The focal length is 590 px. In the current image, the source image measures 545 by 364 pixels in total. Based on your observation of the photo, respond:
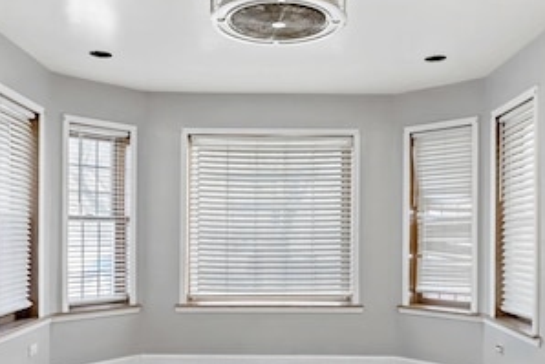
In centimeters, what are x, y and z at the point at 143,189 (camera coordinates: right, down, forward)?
(-119, 8, 541)

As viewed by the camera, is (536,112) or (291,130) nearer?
(536,112)

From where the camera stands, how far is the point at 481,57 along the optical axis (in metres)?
4.44

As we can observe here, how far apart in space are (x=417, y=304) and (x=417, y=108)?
178 cm

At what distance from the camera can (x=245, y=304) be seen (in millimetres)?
5404

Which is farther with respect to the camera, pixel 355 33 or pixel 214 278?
pixel 214 278

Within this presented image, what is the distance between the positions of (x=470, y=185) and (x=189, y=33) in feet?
8.73

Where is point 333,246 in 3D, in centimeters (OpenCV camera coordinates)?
(58, 61, 549)

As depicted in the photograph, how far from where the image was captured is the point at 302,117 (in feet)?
18.1

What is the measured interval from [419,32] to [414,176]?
1828 mm

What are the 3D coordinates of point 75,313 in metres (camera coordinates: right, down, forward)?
(-1.66, 1.12, 4.86)

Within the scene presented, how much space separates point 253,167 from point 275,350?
1722 mm

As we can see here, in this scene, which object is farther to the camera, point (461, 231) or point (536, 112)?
point (461, 231)

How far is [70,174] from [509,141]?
139 inches

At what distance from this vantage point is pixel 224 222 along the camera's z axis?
549cm

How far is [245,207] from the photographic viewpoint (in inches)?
217

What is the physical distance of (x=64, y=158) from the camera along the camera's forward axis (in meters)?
4.88

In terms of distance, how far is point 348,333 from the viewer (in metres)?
5.36

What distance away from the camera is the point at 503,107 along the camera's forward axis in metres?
4.50

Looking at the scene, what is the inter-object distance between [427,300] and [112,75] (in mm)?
3384

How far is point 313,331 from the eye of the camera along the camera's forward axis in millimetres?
5367
